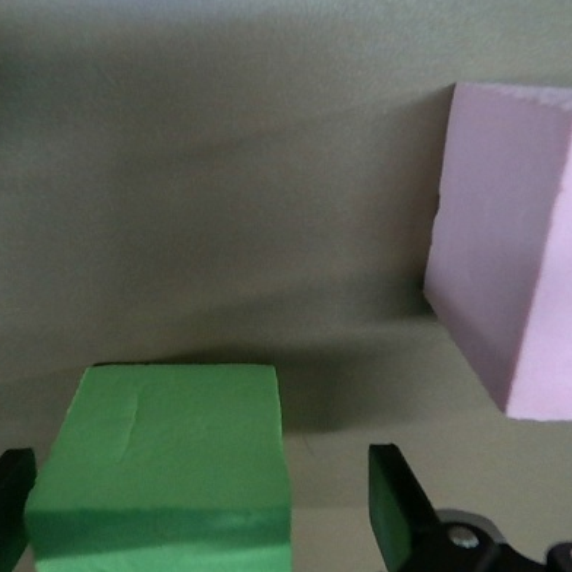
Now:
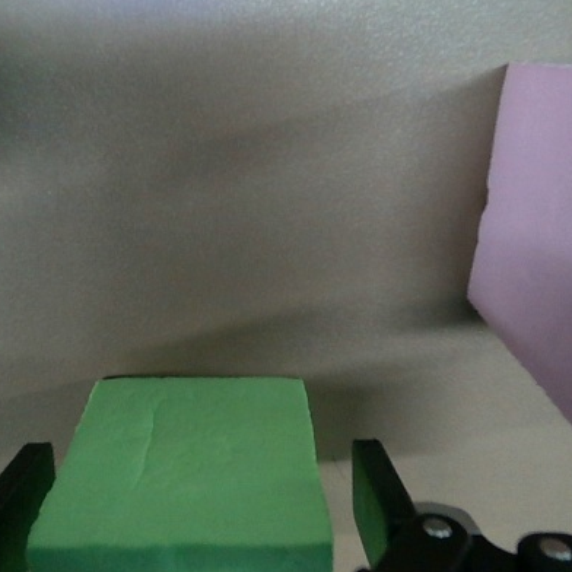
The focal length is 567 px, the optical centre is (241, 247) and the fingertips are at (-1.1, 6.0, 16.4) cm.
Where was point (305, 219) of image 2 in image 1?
[276, 221]
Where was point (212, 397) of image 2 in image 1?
[191, 382]
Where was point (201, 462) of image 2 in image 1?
[179, 438]
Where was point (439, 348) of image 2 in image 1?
[399, 337]
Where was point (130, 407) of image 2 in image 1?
[117, 391]
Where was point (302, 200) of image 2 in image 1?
[273, 204]
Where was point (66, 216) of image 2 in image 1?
[59, 218]
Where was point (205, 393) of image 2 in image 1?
[185, 378]
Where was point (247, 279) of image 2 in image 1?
[224, 275]
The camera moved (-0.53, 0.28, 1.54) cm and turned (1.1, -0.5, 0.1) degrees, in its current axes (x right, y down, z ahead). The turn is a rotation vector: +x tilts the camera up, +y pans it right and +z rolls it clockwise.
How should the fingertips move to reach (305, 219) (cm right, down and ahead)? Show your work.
Match in image 1: (276, 221)
Lens distortion: small
With the camera's turn undone = (276, 221) rotated by (-1.1, 0.5, -0.1) degrees = (281, 232)
Disparity in x = 281 - 305 = -24 px
Pixels from centre = 281 - 241 = 40 px
Depth = (focal length · move right - pixels from centre · move ahead) / disparity = (567 · (-0.53) - 40 · 1.54) / (-24) = (-300.51 - 61.6) / (-24) = -362.11 / (-24) = 15.1 cm
Right of the camera = (x - centre x) · depth / focal length = (305 - 241) · 15.1 / 567 = 1.7 cm
Down from the camera = (y - centre y) · depth / focal length = (219 - 247) · 15.1 / 567 = -0.7 cm
From the fingertips = (right, down, depth) - fingertips = (1.7, -0.7, 15.1) - (-1.1, 6.0, 16.4) = (2.8, -6.7, -1.3) cm
Is that point where the fingertips would close? no
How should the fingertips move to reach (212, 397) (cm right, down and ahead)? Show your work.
Match in image 1: (191, 382)
Lens distortion: small
With the camera's turn undone = (191, 382) rotated by (-1.1, 0.5, -0.1) degrees = (196, 394)
Disparity in x = 196 - 212 = -16 px
Pixels from centre = 196 - 241 = -45 px
Depth = (focal length · move right - pixels from centre · move ahead) / disparity = (567 · (-0.53) - (-45) · 1.54) / (-16) = (-300.51 - (-69.3)) / (-16) = -231.21 / (-16) = 14.5 cm
Right of the camera = (x - centre x) · depth / focal length = (212 - 241) · 14.5 / 567 = -0.7 cm
Down from the camera = (y - centre y) · depth / focal length = (397 - 247) · 14.5 / 567 = 3.8 cm
From the fingertips = (right, down, depth) - fingertips = (-0.7, 3.8, 14.5) - (-1.1, 6.0, 16.4) = (0.4, -2.2, -1.9) cm
Is that point where the fingertips would close? no
